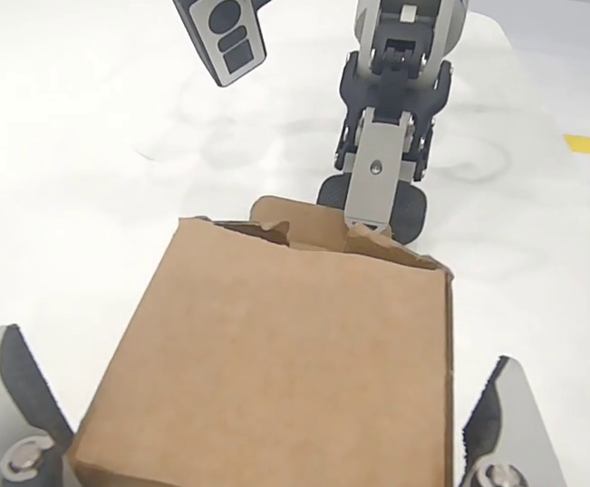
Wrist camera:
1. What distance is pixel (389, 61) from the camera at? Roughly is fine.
About 0.21 m
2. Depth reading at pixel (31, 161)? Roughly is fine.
About 0.29 m
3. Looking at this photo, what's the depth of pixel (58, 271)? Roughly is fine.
About 0.22 m
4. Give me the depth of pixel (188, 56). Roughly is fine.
About 0.41 m
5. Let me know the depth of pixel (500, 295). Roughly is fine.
About 0.24 m
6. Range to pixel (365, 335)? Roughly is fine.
About 0.11 m
